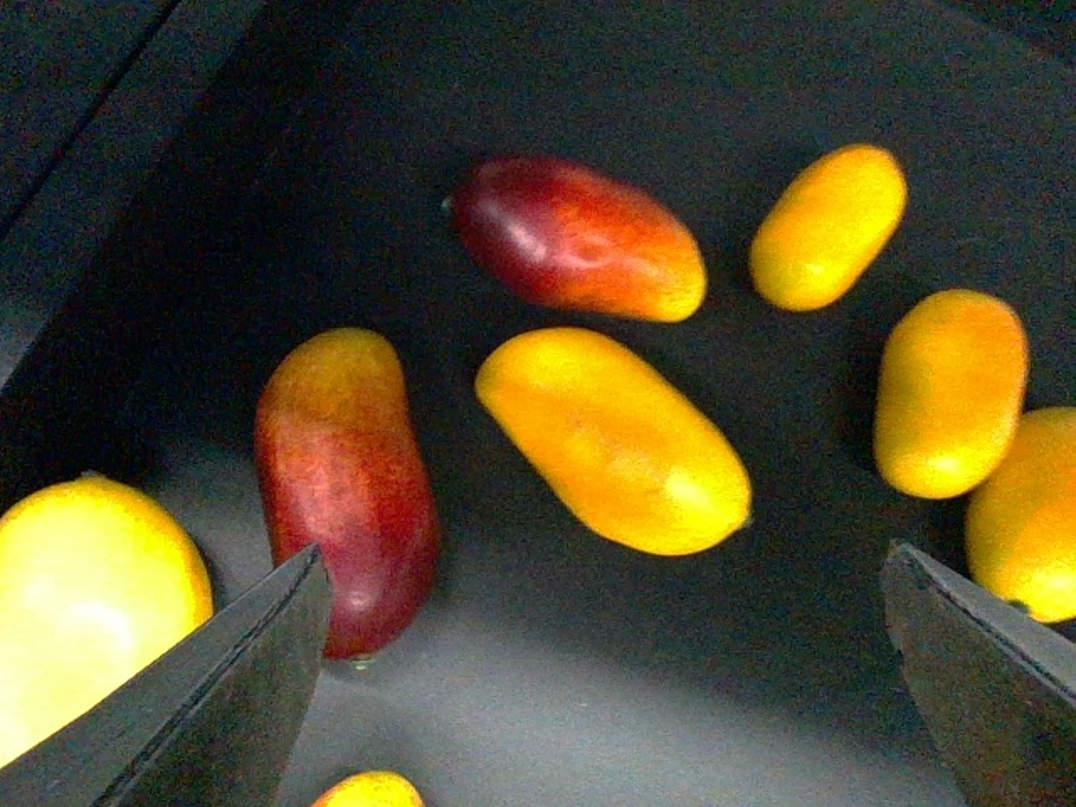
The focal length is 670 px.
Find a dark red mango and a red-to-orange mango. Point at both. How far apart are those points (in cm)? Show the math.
Dark red mango: pixel (345, 488), depth ≈ 22.3 cm
Red-to-orange mango: pixel (582, 234), depth ≈ 27.4 cm
Gap in the image plane ≈ 12.8 cm
Depth gap = 27.4 - 22.3 = 5.1 cm
Distance = √(gap in the image plane² + depth gap²) = √(12.8² + 5.1²) = 13.8 cm
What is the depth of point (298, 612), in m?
0.09
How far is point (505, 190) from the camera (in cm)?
27.4
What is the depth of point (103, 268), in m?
0.22
